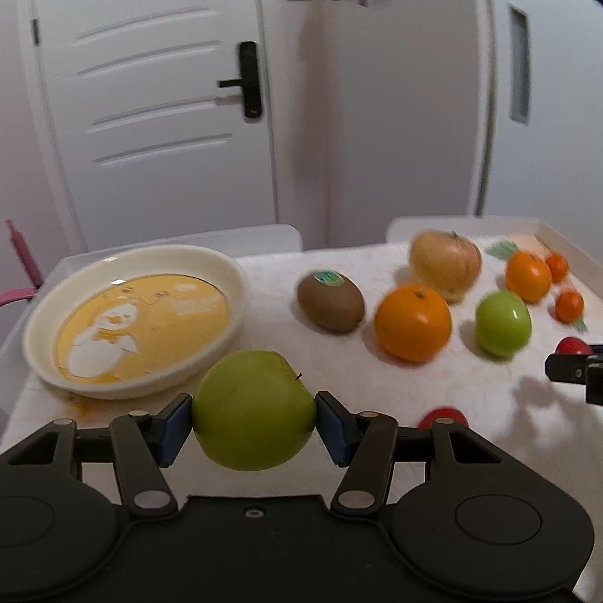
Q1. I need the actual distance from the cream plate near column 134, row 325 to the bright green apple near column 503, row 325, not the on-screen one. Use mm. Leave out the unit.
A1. 307

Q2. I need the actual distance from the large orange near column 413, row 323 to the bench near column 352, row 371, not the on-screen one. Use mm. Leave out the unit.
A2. 56

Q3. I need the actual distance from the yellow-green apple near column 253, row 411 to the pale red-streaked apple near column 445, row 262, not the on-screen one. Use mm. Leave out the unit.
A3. 233

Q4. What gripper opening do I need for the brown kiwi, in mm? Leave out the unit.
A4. 61

